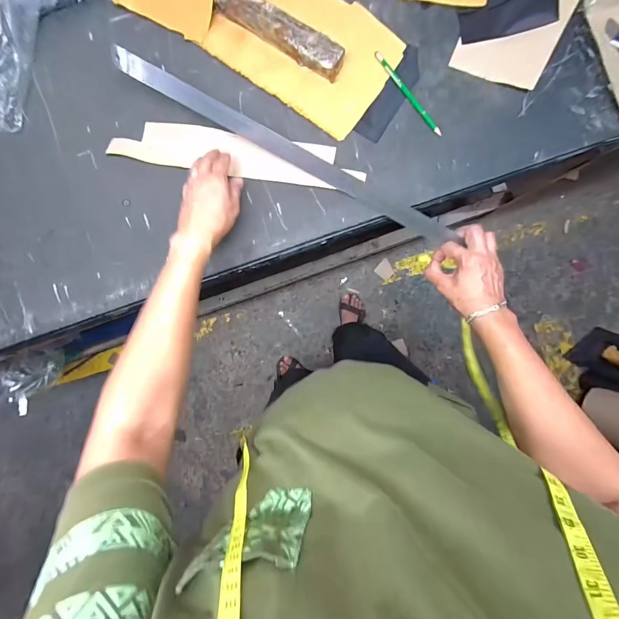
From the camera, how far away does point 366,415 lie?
1.153 ft

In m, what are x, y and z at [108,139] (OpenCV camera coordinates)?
(-0.340, -0.289, 0.530)

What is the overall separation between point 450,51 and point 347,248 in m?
0.733

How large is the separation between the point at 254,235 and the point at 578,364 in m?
1.566

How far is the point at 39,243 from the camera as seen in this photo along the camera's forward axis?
0.526 metres

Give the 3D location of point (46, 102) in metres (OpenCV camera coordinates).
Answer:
(-0.450, -0.354, 0.529)

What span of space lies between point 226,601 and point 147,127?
2.047 ft

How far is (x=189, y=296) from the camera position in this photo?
0.387 m

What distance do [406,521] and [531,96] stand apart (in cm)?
62.0

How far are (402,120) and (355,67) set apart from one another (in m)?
0.113

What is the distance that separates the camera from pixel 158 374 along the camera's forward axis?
343mm

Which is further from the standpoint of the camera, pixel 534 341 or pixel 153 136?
pixel 534 341

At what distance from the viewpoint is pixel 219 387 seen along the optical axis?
4.655 feet

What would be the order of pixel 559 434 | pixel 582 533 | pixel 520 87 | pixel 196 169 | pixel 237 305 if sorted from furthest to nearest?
pixel 237 305
pixel 520 87
pixel 196 169
pixel 559 434
pixel 582 533

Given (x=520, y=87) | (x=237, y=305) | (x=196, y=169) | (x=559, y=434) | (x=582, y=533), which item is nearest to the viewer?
(x=582, y=533)

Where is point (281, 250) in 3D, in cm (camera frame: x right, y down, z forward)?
(-4.6, -9.7, 53.0)

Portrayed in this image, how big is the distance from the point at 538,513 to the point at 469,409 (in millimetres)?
262

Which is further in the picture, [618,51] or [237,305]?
[237,305]

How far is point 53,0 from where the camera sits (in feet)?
1.758

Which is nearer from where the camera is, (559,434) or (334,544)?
(334,544)

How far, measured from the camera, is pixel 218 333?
1400mm

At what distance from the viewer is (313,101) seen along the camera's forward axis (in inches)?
20.13

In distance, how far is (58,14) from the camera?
1.700ft
